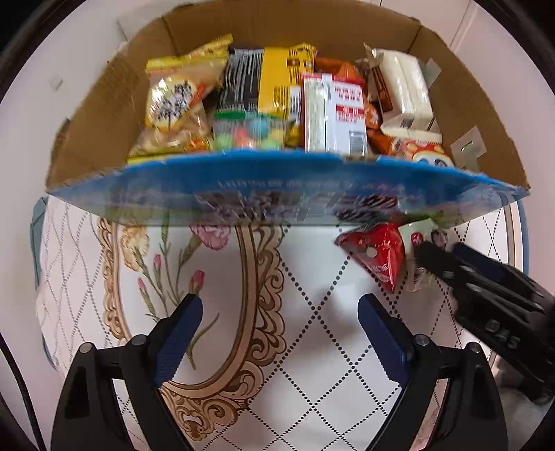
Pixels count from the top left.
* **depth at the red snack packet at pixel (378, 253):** 13.9 cm
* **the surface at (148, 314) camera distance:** 16.4 cm
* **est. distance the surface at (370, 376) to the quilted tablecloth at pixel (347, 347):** 4.1 cm
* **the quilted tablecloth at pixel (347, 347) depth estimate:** 15.4 cm
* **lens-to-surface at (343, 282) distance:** 16.2 cm
